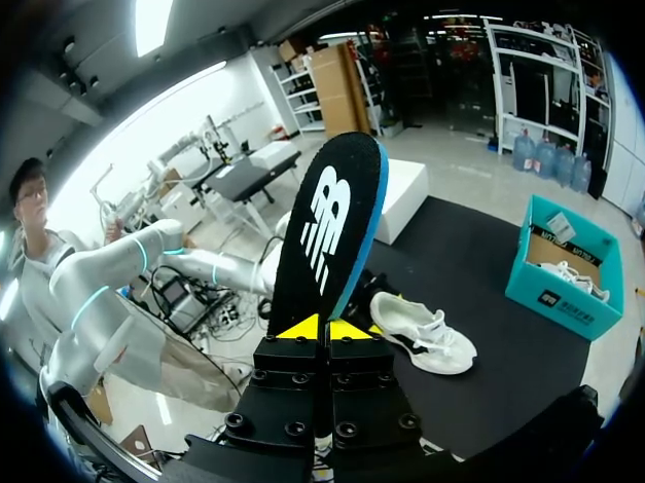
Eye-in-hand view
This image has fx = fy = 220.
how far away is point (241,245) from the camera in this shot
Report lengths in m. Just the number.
2.49
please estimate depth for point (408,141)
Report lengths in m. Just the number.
2.91
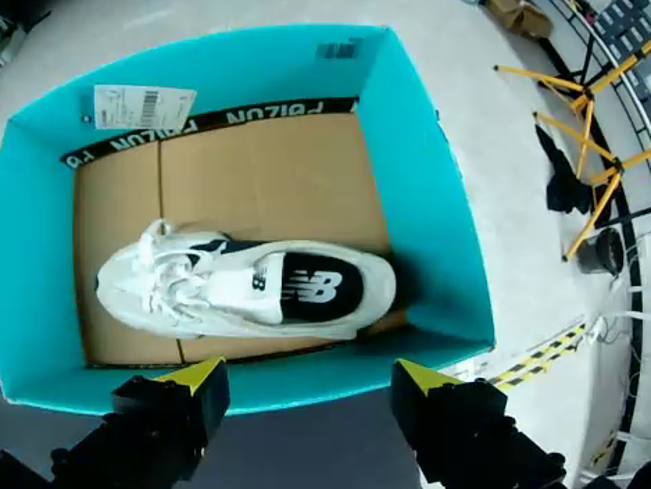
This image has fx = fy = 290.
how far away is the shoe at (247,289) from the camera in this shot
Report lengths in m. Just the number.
0.20
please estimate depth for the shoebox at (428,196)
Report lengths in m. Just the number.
0.23
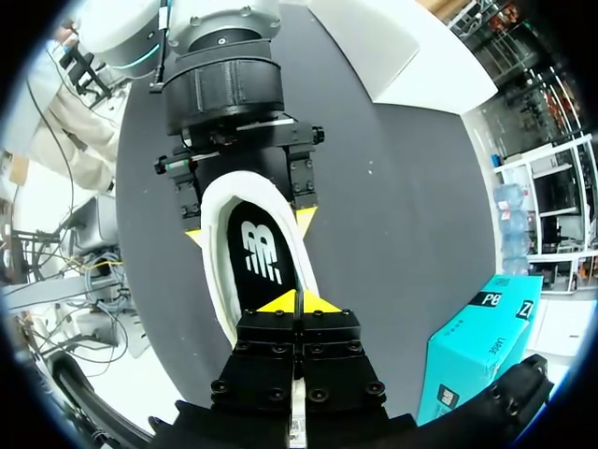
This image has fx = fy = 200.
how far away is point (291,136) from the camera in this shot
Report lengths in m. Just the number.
0.14
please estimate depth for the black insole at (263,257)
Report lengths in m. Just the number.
0.17
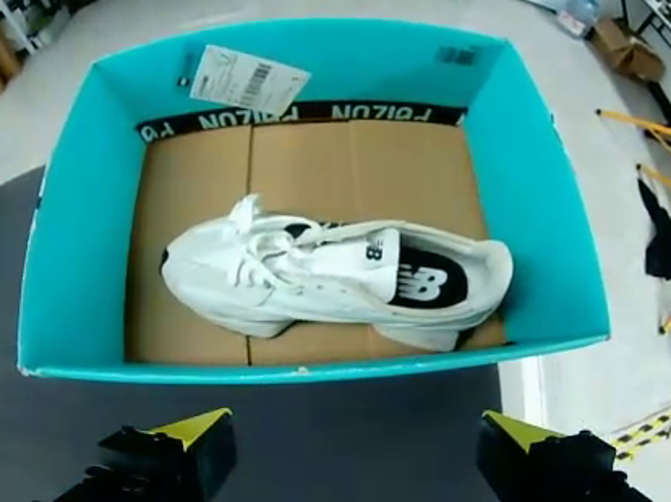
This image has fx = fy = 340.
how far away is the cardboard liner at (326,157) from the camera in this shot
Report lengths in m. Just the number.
0.37
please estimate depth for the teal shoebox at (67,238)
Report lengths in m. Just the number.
0.22
